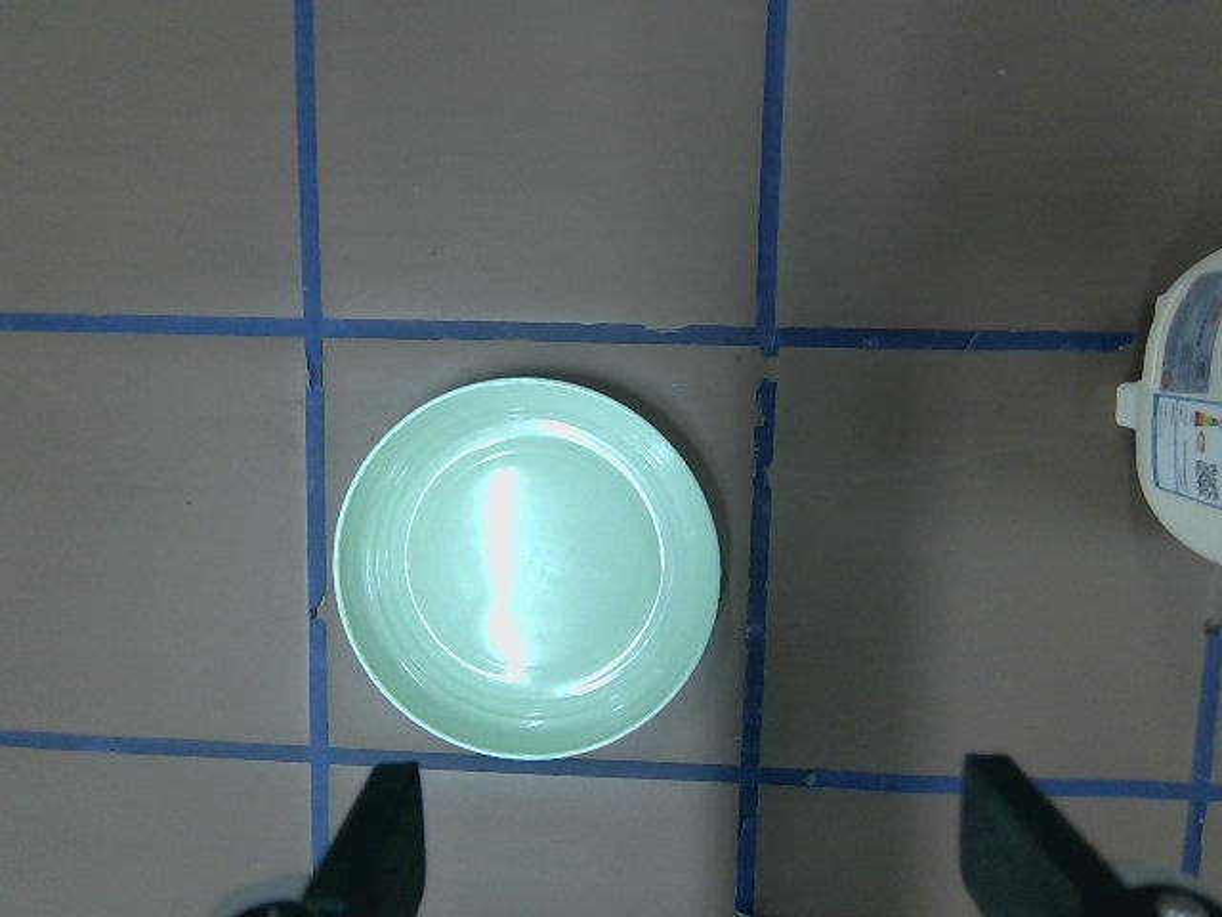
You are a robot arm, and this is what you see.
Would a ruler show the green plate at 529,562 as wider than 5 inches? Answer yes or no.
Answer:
yes
